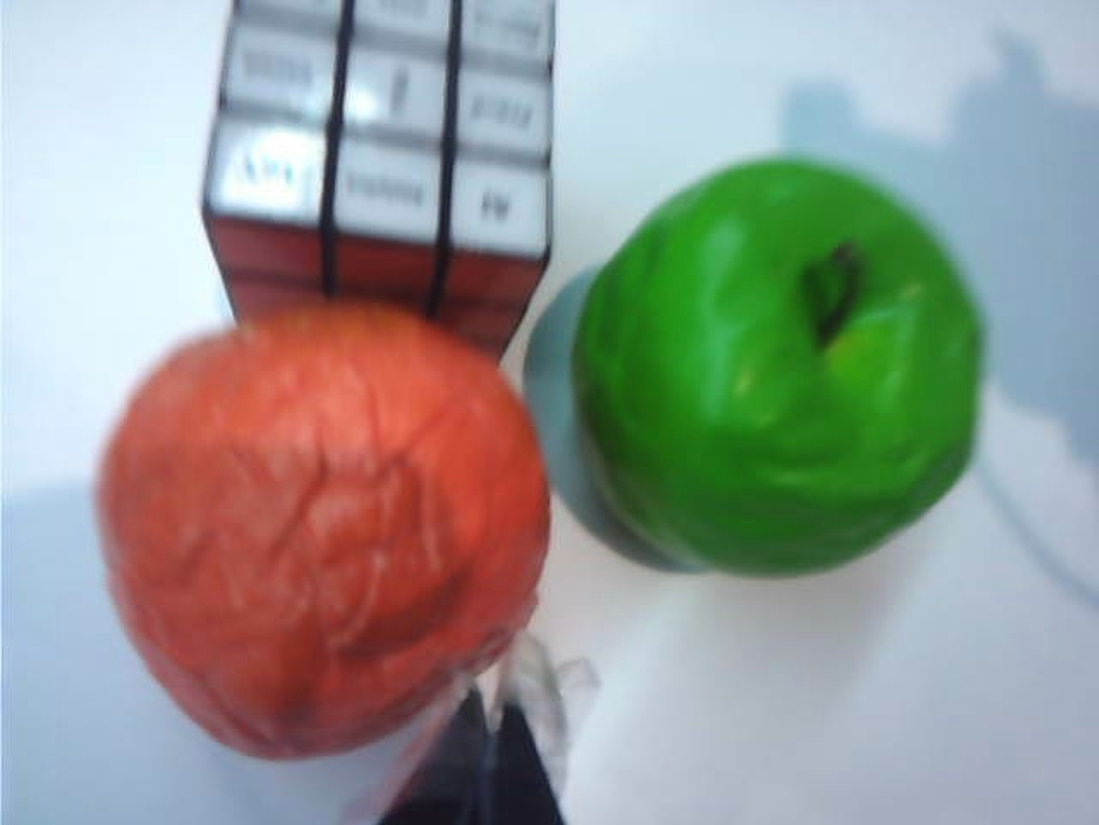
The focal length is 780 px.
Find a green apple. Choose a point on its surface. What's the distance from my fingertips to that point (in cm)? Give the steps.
Where the fingertips would meet: pixel (487, 727), depth ≈ 9.5 cm
Green apple: pixel (782, 361), depth ≈ 12.8 cm
Ahead = object depth − fingertip depth = 12.8 − 9.5 = 3.3 cm
Right of the fingertips ≈ 4.5 cm
Down from the fingertips ≈ -4.7 cm
Total distance = √(ahead² + right² + down²) = √(3.3² + 4.5² + (-4.7)²) = 7.3 cm
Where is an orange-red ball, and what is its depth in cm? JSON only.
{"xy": [328, 535], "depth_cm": 10.5}
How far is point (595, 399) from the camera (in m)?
0.149
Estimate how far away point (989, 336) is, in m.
0.234
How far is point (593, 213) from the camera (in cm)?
20.8
